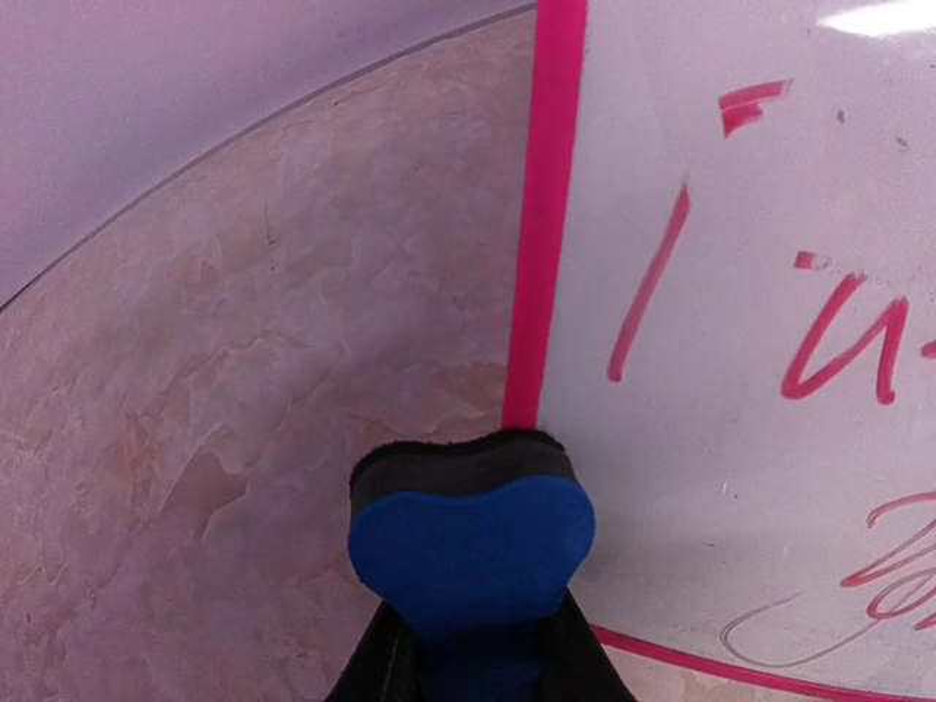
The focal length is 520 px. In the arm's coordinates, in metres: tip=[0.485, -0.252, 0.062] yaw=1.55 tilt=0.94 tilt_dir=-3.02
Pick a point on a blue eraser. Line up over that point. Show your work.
Blue eraser: at (471, 540)
Where the gripper would land: (475, 607)
Error right in the picture ≈ 0.005 m
Error up in the picture ≈ 0.011 m
Picture right, in the arm's axes = (cos(yaw), sin(yaw)) = (cos(1.55), sin(1.55)) = (0.021, 1.000)
Picture up, in the arm's axes = (-sin(yaw), cos(yaw)) = (-1.000, 0.021)
Move = error right · picture right + error up · picture up = 0.005 · (0.021, 1.000) + 0.011 · (-1.000, 0.021) = (-0.011, 0.005) m
Goal = tip + move = (0.485, -0.252) + (-0.011, 0.005) = (0.474, -0.247) m
Distance to move = √((-0.011)² + 0.005²) = 0.012 m
Already lined up (within 0.02 m)? 0.012 < 0.02, so yes
